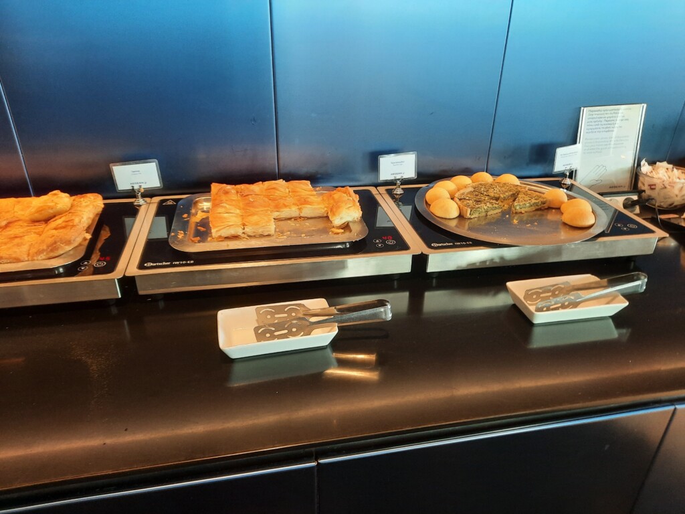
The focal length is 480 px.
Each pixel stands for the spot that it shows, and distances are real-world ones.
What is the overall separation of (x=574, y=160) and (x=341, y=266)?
829mm

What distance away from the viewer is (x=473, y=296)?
989 mm

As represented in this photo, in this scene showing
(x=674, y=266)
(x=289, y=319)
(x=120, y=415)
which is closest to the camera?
(x=120, y=415)

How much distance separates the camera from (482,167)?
140 centimetres

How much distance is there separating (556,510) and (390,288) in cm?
51

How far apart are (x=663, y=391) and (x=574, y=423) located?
6.2 inches

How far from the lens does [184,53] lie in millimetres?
1103

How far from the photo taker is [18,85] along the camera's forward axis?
1.06 meters

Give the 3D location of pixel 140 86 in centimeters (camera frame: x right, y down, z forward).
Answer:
(-47, -40, 112)

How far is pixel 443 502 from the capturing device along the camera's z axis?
0.81 m

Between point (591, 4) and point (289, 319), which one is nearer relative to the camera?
point (289, 319)

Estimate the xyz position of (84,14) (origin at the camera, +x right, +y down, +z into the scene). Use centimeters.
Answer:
(-55, -52, 103)

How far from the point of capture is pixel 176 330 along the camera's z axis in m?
0.88

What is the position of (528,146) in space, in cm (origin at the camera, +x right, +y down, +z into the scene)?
(53, -32, 138)

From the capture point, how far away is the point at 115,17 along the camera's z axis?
104 centimetres

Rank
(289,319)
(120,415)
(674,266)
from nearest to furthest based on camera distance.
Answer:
(120,415) < (289,319) < (674,266)

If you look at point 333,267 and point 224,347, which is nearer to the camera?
point 224,347

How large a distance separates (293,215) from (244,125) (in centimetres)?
30

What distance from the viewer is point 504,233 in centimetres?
105

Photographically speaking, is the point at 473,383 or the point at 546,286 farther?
the point at 546,286

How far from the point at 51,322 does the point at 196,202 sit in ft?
1.33

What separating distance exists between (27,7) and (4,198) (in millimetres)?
433

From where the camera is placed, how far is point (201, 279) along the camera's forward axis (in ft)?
3.01
